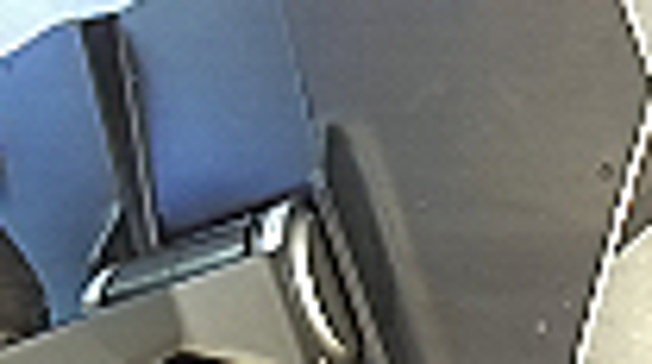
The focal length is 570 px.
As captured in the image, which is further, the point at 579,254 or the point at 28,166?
the point at 28,166

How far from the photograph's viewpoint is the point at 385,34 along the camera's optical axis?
1.381 ft

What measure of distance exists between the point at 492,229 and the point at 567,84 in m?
0.107

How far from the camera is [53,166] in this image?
53.3 cm

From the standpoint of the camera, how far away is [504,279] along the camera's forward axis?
36.4 cm

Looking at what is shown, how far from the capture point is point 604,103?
0.356 meters

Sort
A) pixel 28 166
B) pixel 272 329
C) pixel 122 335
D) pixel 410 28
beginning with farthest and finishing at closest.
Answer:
pixel 28 166 → pixel 410 28 → pixel 272 329 → pixel 122 335

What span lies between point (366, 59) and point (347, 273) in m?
0.159

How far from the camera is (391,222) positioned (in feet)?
1.291

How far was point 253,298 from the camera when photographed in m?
0.322

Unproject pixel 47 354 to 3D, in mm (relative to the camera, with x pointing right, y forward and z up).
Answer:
(-103, 213, -64)

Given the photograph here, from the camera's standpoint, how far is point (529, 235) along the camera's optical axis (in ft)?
1.192

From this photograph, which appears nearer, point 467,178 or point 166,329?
point 166,329

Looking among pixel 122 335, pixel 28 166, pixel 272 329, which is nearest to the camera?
pixel 122 335

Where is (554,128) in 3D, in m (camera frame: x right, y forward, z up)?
(0.152, 0.369, 0.035)

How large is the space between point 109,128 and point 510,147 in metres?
0.345

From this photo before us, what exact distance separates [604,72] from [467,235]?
137mm

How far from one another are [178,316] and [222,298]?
0.029 meters

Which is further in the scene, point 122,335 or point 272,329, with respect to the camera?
point 272,329

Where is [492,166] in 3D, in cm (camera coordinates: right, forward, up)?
(11.4, 38.2, 1.1)

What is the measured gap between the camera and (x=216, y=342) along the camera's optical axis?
0.302 m

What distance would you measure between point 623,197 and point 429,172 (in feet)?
0.414

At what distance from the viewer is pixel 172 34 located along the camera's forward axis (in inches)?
21.05
